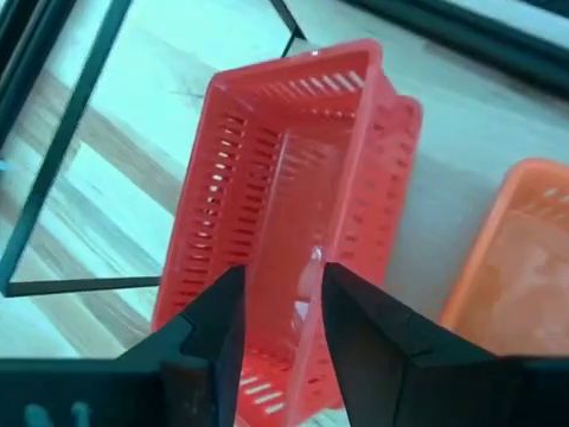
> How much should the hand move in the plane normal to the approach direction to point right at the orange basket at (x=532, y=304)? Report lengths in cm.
Go 17.0 centimeters right and 8.1 centimeters down.
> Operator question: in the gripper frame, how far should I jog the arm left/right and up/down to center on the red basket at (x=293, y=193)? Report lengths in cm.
It's 2.0 centimeters right and 2.1 centimeters down.
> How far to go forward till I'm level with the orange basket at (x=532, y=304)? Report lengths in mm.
About 110 millimeters.
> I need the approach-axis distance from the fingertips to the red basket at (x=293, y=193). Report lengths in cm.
15.3 centimeters more.
